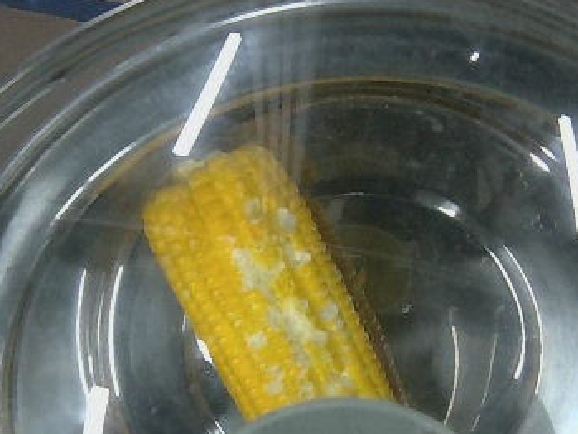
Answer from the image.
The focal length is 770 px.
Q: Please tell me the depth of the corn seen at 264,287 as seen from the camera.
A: Around 232 millimetres.
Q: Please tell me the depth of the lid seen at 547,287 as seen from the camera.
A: Around 256 millimetres.
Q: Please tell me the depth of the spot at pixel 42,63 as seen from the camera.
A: Around 190 millimetres.
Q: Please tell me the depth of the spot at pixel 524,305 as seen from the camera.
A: Around 264 millimetres.
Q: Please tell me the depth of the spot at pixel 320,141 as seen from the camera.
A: Around 232 millimetres.
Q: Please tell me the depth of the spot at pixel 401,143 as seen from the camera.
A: Around 236 millimetres.
